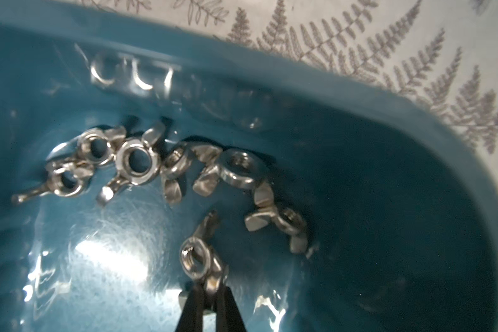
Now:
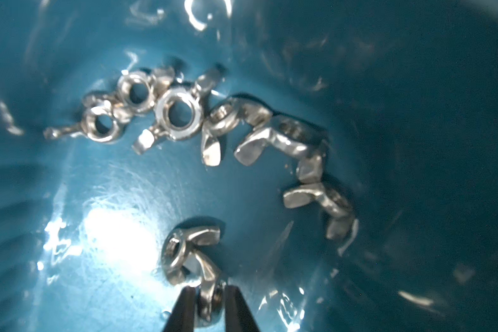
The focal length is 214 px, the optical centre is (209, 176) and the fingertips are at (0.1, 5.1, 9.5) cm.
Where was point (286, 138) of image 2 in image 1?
[233, 173]
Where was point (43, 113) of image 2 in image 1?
[9, 181]
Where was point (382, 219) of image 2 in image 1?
[334, 231]
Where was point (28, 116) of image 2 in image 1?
out of view
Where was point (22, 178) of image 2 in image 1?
out of view
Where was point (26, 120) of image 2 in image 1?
out of view
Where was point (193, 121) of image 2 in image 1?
[151, 166]
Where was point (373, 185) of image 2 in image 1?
[321, 201]
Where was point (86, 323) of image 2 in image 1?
out of view
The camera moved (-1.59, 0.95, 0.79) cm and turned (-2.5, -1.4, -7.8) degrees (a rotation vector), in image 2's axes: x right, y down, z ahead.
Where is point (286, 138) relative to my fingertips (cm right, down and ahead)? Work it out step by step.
Match in image 1: (233, 173)
Lens distortion: small
Without the rotation = (233, 173) rotated by (2.5, 1.4, 7.8) degrees = (239, 167)
Shift in x = 239 − 286 = -47 px
Pixels from centre = 239 − 209 = 30 px
Depth = (focal length × move right − pixels from centre × move ahead) ÷ shift = (214 × (-1.59) − 30 × 0.79) ÷ (-47) = (-340.26 − 23.7) ÷ (-47) = -363.96 ÷ (-47) = 7.7 cm
Right of the camera = (x − centre x) × depth ÷ focal length = (286 − 209) × 7.7 ÷ 214 = 2.8 cm
Down from the camera = (y − centre y) × depth ÷ focal length = (138 − 176) × 7.7 ÷ 214 = -1.4 cm
From the fingertips = (right, down, depth) − fingertips = (2.8, -1.4, 7.7) − (0.1, 5.1, 9.5) = (2.7, -6.5, -1.8) cm
Would closing now pinch that exact spot? no
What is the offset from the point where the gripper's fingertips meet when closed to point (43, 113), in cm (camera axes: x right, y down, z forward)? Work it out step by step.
Match in image 1: (9, 181)
Lens distortion: small, but non-square pixels can throw off triangulation
Estimated depth ≈ 8.4 cm
Right of the camera ≈ -6.5 cm
Down from the camera ≈ -2.3 cm
From the fingertips = (right, down, depth) − fingertips = (-6.5, -2.3, 8.4) − (0.1, 5.1, 9.5) = (-6.6, -7.4, -1.1) cm
Would closing now pinch that exact spot? no
